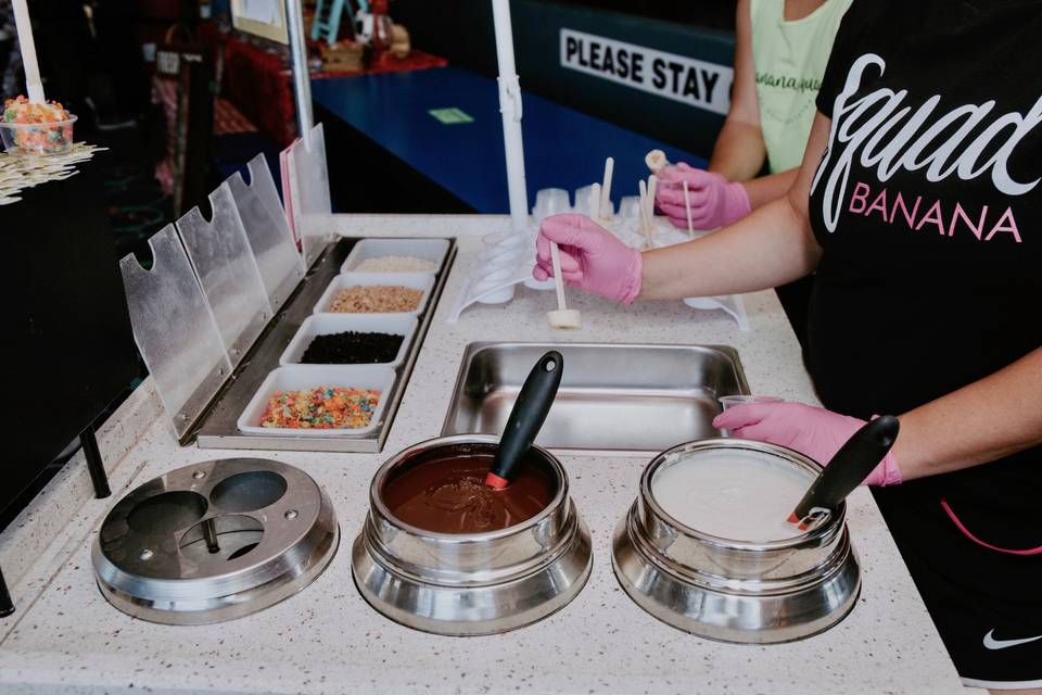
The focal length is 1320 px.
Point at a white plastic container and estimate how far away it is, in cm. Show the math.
Location: (310, 382)
Edge pixels: (239, 416), (393, 380)
Apparent span = sqrt((393 - 239)**2 + (416 - 380)**2) = 158 px
Physical span ~ 17.2 cm
Distance from the camera = focal length * physical span / apparent span = 1320 * 17.2 / 158 = 143.7 cm
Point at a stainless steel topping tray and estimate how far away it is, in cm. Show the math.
Location: (600, 394)
Edge pixels: (453, 394), (748, 392)
Apparent span = sqrt((748 - 453)**2 + (394 - 392)**2) = 295 px
Physical span ~ 34.1 cm
Distance from the camera = focal length * physical span / apparent span = 1320 * 34.1 / 295 = 152.6 cm
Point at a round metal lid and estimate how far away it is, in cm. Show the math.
Location: (214, 541)
Edge pixels: (94, 569), (333, 513)
Apparent span = sqrt((333 - 94)**2 + (569 - 513)**2) = 245 px
Physical span ~ 20.5 cm
Distance from the camera = focal length * physical span / apparent span = 1320 * 20.5 / 245 = 110.4 cm
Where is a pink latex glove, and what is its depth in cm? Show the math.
Location: (802, 432)
Edge pixels: (724, 411), (900, 469)
Apparent span = sqrt((900 - 724)**2 + (469 - 411)**2) = 185 px
Physical span ~ 17.4 cm
Distance from the camera = focal length * physical span / apparent span = 1320 * 17.4 / 185 = 124.2 cm
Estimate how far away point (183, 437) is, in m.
1.277
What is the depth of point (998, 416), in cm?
118.8
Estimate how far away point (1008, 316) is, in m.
1.224
